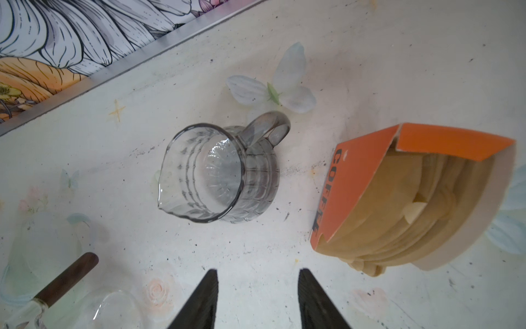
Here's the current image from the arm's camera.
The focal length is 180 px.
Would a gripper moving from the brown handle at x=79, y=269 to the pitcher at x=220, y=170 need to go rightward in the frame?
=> Yes.
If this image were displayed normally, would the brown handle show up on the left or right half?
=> Left.
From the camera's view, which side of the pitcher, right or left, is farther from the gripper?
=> Left.
